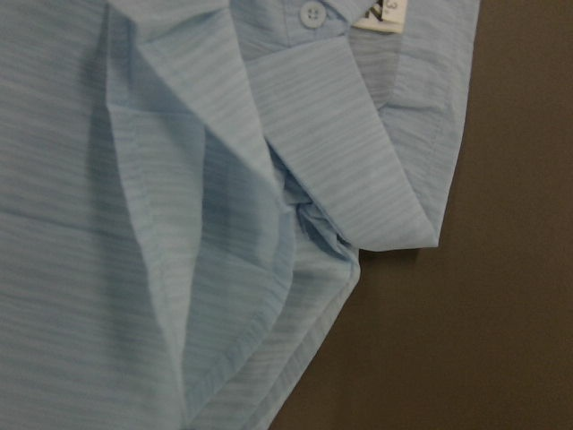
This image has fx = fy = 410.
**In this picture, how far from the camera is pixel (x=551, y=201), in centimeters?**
Approximately 21.6 centimeters.

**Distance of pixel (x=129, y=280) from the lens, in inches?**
Looks like 6.6 inches.

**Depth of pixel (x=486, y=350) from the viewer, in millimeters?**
Around 202 millimeters.

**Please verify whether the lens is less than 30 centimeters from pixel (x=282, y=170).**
yes

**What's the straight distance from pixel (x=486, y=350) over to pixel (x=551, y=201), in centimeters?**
Roughly 8.5 centimeters in a straight line.

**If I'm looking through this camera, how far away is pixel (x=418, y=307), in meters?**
It's about 0.196 meters away.

